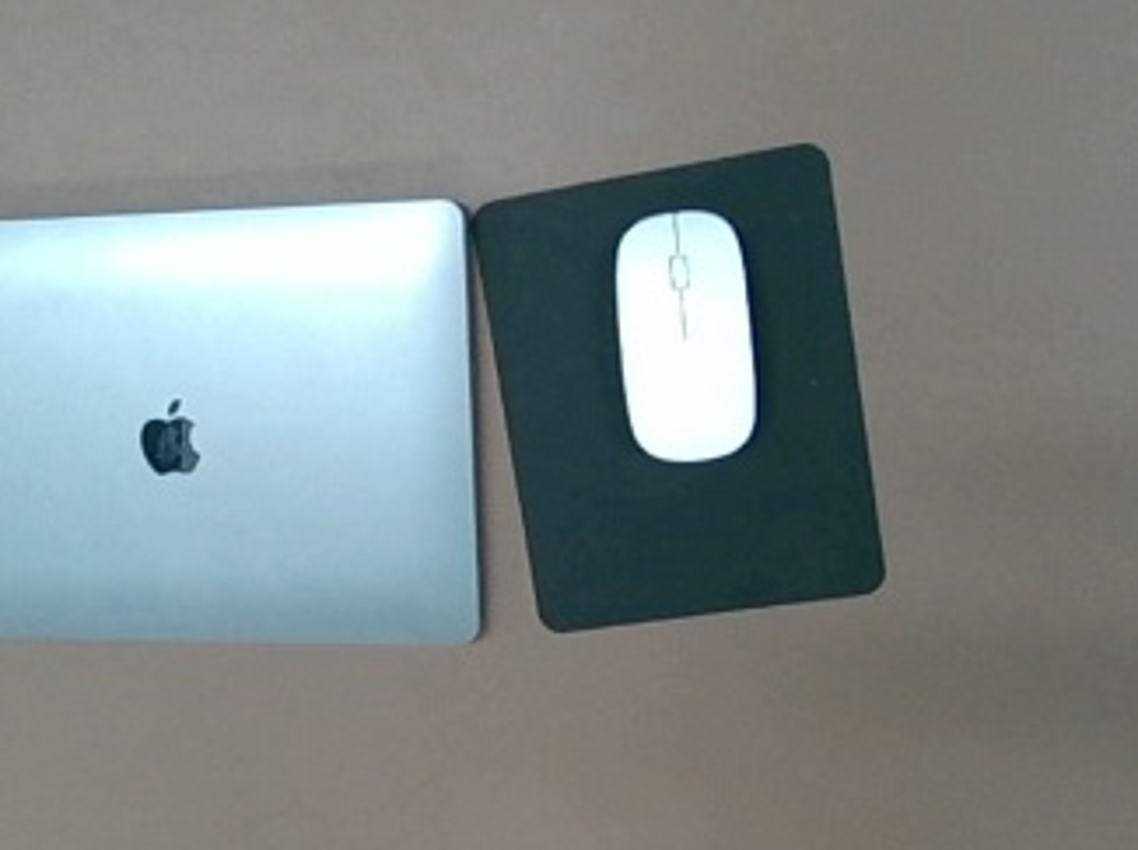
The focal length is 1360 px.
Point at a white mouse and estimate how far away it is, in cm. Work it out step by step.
Position in the image: (684, 313)
Endpoints: (673, 215), (696, 459)
Size in the image = sqrt((696 - 673)^2 + (459 - 215)^2) = 245 px
Physical size ≈ 11.0 cm
Depth = focal length * physical size / size in the image = 1360 * 11.0 / 245 = 61.1 cm
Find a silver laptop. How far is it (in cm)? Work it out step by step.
Position in the image: (180, 425)
Endpoints: (167, 216), (184, 639)
Size in the image = sqrt((184 - 167)^2 + (639 - 216)^2) = 423 px
Physical size ≈ 20.9 cm
Depth = focal length * physical size / size in the image = 1360 * 20.9 / 423 = 67.2 cm
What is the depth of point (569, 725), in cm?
66.4
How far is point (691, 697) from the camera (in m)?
0.653
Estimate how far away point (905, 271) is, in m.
0.609
